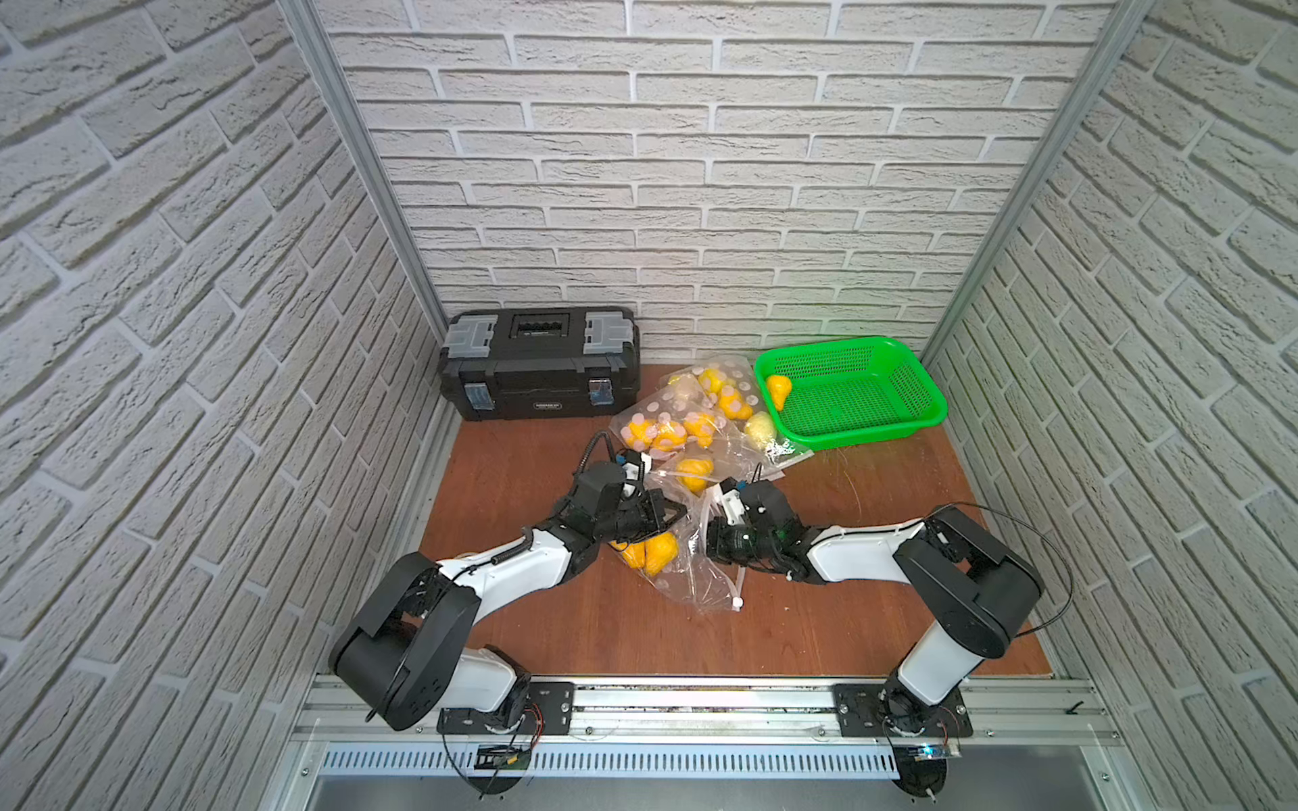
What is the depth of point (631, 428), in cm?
101.6
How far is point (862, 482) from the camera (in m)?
1.021
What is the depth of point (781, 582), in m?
0.885
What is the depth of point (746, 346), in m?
1.232
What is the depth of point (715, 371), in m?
1.116
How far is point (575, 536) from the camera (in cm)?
66.6
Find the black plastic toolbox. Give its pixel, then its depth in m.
(541, 362), 0.984 m
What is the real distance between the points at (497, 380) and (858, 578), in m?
0.747
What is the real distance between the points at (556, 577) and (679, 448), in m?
0.458
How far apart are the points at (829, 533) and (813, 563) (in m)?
0.047
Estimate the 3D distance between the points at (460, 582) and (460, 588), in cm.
1.2
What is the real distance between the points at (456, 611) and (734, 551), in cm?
47.2
